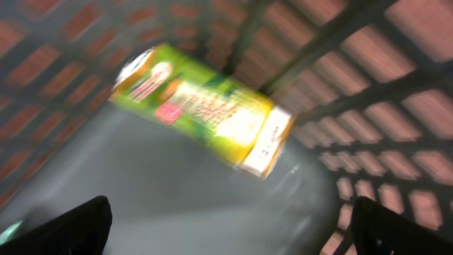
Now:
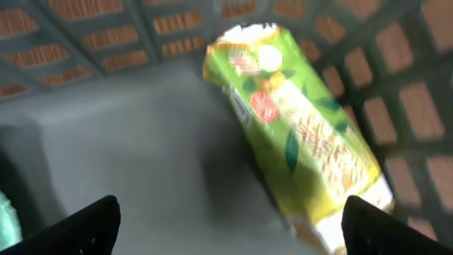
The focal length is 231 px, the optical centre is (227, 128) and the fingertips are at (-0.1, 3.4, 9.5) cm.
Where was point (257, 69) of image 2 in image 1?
[155, 87]
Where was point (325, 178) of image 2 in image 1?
[228, 136]
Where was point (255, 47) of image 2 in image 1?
[146, 72]
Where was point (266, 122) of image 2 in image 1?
[172, 122]
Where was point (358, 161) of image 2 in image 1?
[250, 108]
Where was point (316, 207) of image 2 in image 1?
[237, 155]
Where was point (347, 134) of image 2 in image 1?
[235, 95]
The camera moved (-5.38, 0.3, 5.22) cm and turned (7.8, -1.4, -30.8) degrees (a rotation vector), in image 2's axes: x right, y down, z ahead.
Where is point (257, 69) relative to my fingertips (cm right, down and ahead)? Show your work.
In image 1: (155, 87)
Lens distortion: small
Corrected for the turn = (155, 87) rotated by (-7.8, 1.4, 30.8) degrees = (185, 89)
Parallax in x = 185 - 257 = -72 px
Pixels from centre = 185 - 227 = -42 px
Depth = (focal length * move right - pixels from centre * move ahead) / parallax = (231 * (-5.38) - (-42) * 5.22) / (-72) = (-1242.78 - (-219.24)) / (-72) = -1023.54 / (-72) = 14.2 cm
Right of the camera = (x - centre x) * depth / focal length = (257 - 227) * 14.2 / 231 = 1.8 cm
Down from the camera = (y - centre y) * depth / focal length = (69 - 128) * 14.2 / 231 = -3.6 cm
Offset = (right, down, depth) - fingertips = (1.8, -3.6, 14.2) - (-0.1, 3.4, 9.5) = (1.9, -7.0, 4.7) cm
Between the fingers? no
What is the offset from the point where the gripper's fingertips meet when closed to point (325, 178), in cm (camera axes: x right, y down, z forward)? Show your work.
In image 1: (228, 136)
Lens distortion: small
Corrected for the turn = (228, 136) rotated by (-7.8, 1.4, 30.8) degrees = (221, 167)
Parallax in x = 221 - 325 = -104 px
Pixels from centre = 221 - 227 = -6 px
Depth = (focal length * move right - pixels from centre * move ahead) / parallax = (231 * (-5.38) - (-6) * 5.22) / (-104) = (-1242.78 - (-31.32)) / (-104) = -1211.46 / (-104) = 11.6 cm
Right of the camera = (x - centre x) * depth / focal length = (325 - 227) * 11.6 / 231 = 4.9 cm
Down from the camera = (y - centre y) * depth / focal length = (178 - 128) * 11.6 / 231 = 2.5 cm
Offset = (right, down, depth) - fingertips = (4.9, 2.5, 11.6) - (-0.1, 3.4, 9.5) = (5.0, -0.9, 2.1) cm
Between the fingers? no
